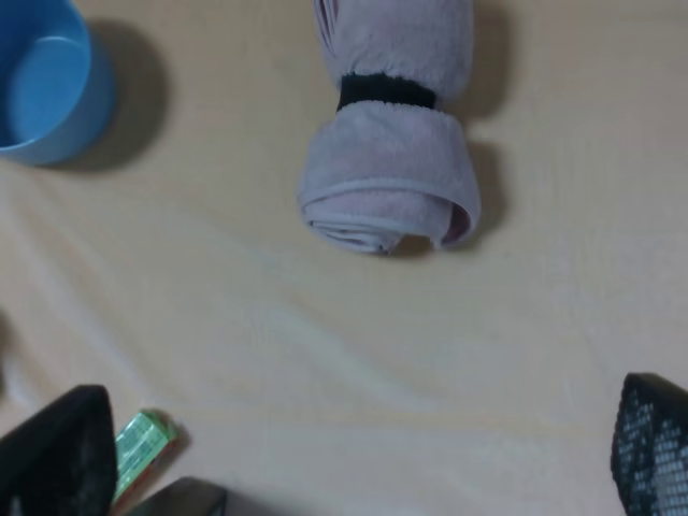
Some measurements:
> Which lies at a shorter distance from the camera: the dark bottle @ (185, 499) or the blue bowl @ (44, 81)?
the dark bottle
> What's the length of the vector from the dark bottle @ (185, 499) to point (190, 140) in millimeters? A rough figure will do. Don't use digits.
two hundred thirty-three millimetres
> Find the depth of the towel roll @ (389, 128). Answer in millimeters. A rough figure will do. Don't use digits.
three hundred seventy-two millimetres
